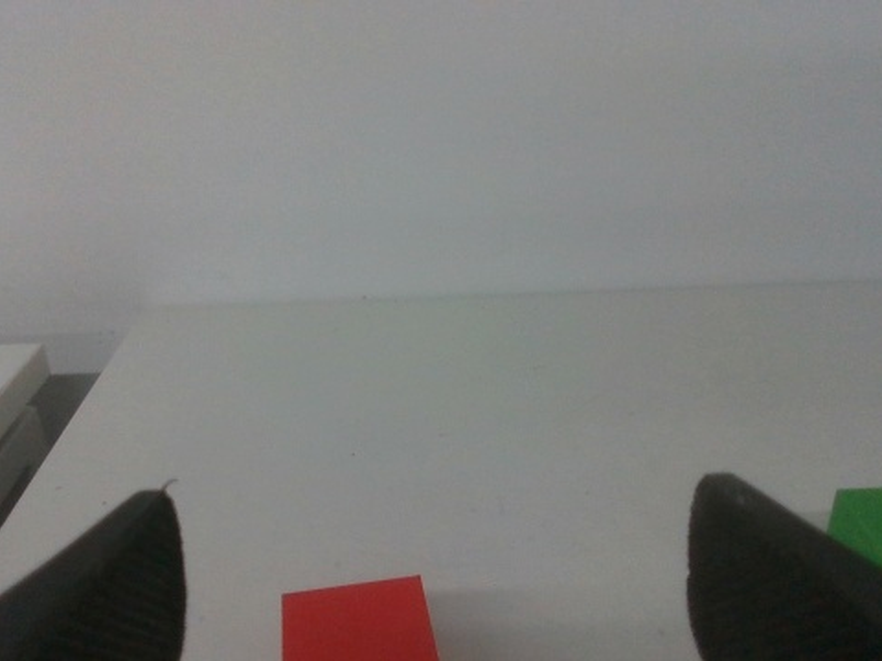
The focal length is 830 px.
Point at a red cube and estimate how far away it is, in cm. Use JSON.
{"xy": [355, 621], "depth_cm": 27.8}
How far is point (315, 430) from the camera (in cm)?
47.7
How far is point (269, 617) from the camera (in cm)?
35.1
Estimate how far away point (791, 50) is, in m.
0.574
